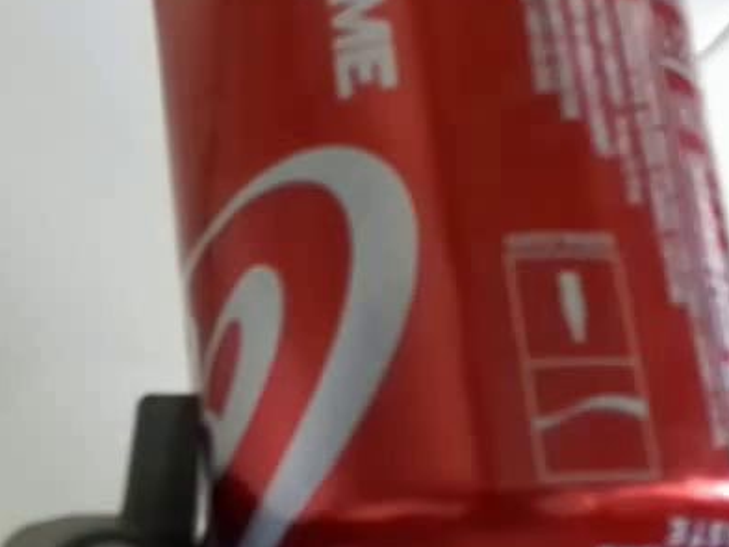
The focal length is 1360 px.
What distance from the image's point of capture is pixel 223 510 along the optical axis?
13.4 cm

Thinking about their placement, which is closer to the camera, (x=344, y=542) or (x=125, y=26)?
(x=344, y=542)

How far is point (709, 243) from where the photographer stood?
14.6 centimetres

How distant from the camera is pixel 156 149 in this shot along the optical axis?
0.295 m

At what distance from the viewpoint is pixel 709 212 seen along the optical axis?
14.8 centimetres

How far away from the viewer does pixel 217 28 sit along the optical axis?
0.153 m

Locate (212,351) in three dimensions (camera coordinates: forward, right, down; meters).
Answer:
(0.143, -0.016, 0.008)

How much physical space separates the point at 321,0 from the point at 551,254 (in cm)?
3.7

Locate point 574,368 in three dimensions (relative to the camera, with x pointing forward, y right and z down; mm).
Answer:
(130, 19, 9)

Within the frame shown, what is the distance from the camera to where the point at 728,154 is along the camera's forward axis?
28.8cm

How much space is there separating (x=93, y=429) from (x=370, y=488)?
176mm

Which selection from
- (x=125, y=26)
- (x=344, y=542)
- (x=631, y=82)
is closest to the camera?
(x=344, y=542)

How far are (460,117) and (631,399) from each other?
0.032 m

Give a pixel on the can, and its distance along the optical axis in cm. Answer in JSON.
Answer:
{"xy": [444, 152], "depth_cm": 13.6}

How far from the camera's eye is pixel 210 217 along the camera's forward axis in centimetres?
14.8

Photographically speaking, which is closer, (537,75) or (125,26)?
(537,75)

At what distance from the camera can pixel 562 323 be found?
13.1 cm

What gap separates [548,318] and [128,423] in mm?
176
